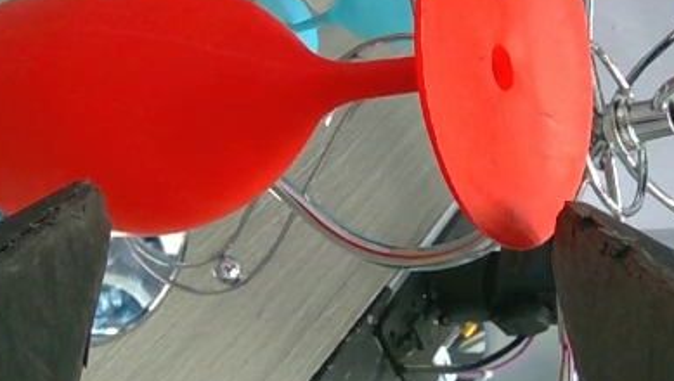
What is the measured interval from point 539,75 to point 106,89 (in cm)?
11.1

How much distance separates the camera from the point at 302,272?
1.921ft

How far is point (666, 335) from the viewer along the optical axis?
0.323 ft

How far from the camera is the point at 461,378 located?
0.733 metres

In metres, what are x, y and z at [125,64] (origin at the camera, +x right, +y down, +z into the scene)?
(-0.055, -0.033, 0.195)

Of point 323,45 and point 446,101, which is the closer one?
point 446,101

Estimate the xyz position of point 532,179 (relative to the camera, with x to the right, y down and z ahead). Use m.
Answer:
(0.041, -0.003, 0.156)

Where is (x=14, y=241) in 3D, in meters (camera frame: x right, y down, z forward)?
(-0.047, 0.007, 0.111)

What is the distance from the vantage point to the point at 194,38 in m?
0.191

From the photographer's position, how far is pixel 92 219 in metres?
0.138

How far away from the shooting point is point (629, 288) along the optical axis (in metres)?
0.110

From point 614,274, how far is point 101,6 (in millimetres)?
152

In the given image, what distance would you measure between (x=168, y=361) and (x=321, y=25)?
0.302 meters

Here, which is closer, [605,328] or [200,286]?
[605,328]

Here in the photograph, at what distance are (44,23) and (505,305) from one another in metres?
0.506

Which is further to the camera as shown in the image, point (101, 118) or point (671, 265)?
point (101, 118)

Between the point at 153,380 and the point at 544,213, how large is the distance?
372 mm

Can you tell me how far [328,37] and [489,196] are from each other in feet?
1.682

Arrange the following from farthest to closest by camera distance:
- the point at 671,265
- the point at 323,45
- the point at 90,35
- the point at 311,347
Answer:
the point at 323,45 → the point at 311,347 → the point at 90,35 → the point at 671,265

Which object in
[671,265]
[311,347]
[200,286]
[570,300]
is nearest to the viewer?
[671,265]

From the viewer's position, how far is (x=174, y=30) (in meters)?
0.192

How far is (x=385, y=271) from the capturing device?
0.665 metres

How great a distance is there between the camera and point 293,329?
22.54 inches
